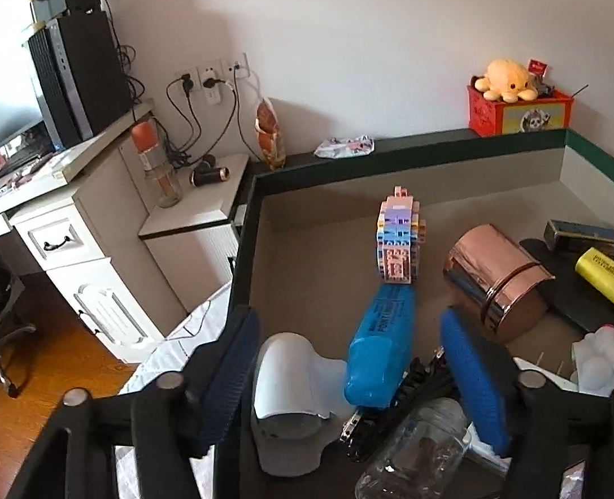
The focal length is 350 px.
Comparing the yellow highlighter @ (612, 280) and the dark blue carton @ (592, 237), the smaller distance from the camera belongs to the yellow highlighter.
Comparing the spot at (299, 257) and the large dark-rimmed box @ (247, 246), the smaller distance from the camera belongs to the large dark-rimmed box @ (247, 246).
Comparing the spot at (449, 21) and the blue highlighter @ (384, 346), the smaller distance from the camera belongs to the blue highlighter @ (384, 346).
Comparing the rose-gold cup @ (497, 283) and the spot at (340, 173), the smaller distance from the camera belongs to the rose-gold cup @ (497, 283).
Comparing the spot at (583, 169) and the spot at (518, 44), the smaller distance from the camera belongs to the spot at (583, 169).
